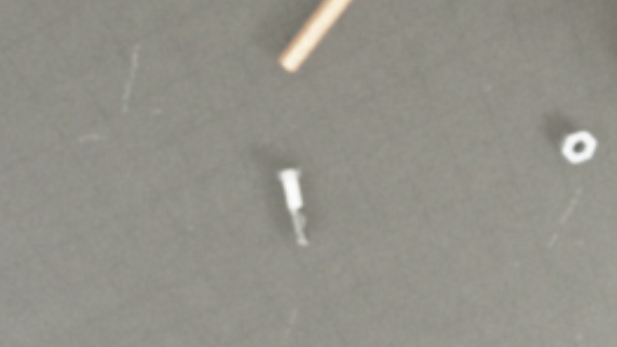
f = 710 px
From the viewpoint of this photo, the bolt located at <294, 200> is 13.7in away.
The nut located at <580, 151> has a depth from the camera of 13.9in.
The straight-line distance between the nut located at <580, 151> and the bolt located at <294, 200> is 5.6in.
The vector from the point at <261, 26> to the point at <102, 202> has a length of 4.6in.
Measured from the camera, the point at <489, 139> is 13.8in away.
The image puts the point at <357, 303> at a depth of 15.1in.
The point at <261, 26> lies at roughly 12.8in from the camera.
